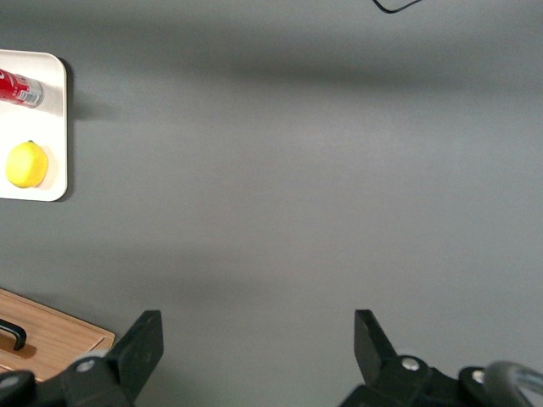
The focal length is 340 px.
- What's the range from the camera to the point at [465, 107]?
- 589 mm
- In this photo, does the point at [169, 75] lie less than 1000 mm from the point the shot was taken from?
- yes
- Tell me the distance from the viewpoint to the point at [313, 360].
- 644 mm
